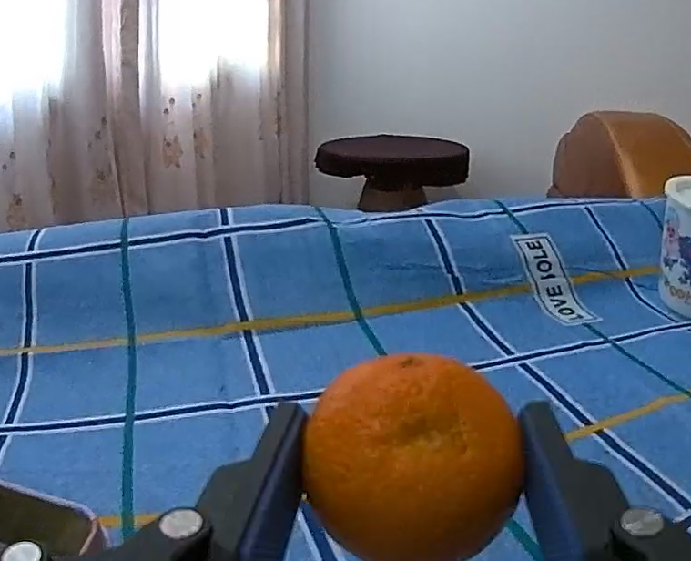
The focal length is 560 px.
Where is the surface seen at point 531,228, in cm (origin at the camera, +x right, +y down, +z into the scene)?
(15.0, -4.3, 43.3)

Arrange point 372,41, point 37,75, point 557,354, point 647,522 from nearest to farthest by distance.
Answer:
point 647,522 → point 557,354 → point 37,75 → point 372,41

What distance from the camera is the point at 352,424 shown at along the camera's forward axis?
0.329 ft

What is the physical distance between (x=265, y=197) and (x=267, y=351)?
6.425 feet

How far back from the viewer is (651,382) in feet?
0.971

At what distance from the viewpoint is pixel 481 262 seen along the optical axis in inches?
16.06

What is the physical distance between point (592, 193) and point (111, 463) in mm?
1528

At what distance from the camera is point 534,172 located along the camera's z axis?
2.386 meters

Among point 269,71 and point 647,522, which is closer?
point 647,522

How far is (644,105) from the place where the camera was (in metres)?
2.131

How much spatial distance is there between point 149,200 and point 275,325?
52.69 inches

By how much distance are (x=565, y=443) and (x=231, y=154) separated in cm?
206.8

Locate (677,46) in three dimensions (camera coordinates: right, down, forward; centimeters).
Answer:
(144.6, -104.9, 198.9)

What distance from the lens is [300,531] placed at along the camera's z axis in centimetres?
21.0

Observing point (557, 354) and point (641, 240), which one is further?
point (641, 240)

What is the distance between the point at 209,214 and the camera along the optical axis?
41.5 centimetres

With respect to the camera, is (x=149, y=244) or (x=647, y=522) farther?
(x=149, y=244)

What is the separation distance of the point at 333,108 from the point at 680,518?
8.288 ft

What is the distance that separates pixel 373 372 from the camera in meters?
0.108

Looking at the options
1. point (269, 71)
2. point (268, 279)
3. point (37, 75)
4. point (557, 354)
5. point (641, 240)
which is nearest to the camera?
point (557, 354)

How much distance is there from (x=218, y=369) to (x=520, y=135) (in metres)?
2.307

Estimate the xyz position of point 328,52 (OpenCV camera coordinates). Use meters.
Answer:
(-0.100, -1.064, 2.458)

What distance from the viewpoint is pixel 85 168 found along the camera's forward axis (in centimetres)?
127.6
